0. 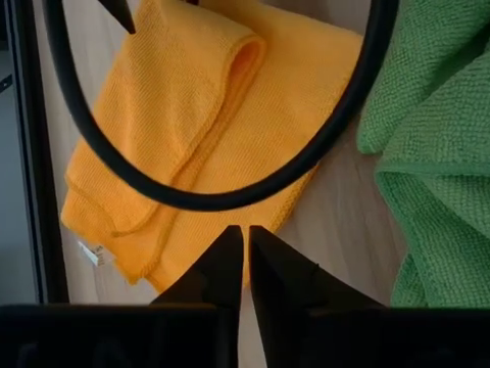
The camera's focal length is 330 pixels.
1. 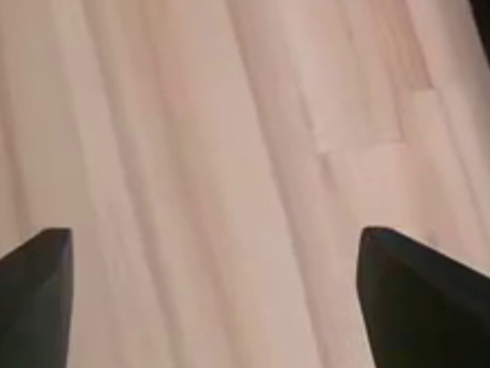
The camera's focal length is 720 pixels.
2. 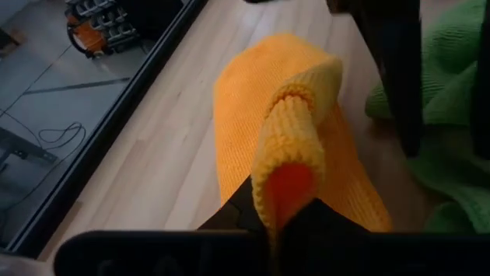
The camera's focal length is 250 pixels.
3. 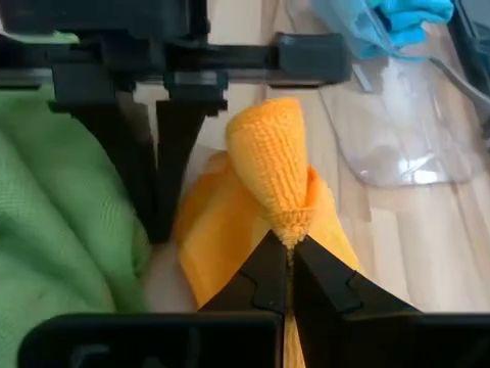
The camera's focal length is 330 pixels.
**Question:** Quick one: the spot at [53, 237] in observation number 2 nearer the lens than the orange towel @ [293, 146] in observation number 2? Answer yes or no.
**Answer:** No.

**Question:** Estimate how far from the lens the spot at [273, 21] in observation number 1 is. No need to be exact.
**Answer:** 28 cm.

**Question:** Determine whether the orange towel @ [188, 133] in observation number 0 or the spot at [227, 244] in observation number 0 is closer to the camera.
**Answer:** The spot at [227, 244] in observation number 0.

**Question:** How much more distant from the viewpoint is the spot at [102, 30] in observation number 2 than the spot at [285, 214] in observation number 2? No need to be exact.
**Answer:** 266 cm.

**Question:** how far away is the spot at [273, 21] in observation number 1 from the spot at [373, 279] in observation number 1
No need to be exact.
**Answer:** 19 cm.

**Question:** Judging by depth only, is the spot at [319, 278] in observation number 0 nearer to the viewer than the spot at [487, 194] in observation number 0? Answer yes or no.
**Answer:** Yes.

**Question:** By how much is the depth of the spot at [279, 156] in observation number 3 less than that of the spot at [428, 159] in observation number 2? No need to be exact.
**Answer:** 3 cm.

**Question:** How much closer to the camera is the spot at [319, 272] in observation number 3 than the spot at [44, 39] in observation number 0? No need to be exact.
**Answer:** 25 cm.

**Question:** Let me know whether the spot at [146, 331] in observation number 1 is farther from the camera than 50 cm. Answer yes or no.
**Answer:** No.

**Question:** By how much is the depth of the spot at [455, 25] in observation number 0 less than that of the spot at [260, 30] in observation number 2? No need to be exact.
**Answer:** 16 cm.

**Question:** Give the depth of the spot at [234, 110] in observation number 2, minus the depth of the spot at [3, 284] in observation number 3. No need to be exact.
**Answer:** 8 cm.

